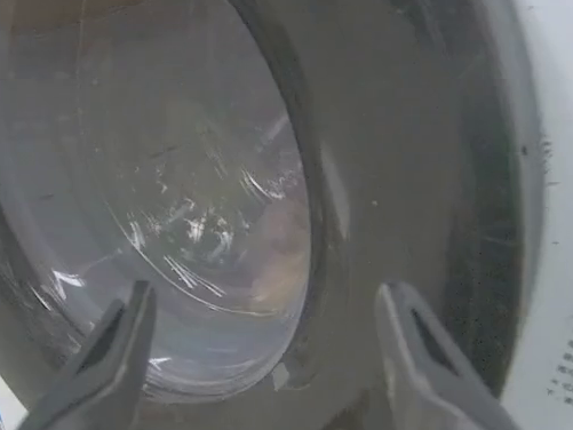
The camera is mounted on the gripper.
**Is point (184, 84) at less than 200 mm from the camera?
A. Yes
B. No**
B

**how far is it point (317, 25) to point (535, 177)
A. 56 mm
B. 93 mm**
B

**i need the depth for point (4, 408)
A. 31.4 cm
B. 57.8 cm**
B

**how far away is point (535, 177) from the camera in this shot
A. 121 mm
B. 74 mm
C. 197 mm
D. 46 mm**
C

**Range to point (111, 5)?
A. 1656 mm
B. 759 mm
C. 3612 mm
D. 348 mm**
D

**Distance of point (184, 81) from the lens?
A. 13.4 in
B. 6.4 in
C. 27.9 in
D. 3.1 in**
A

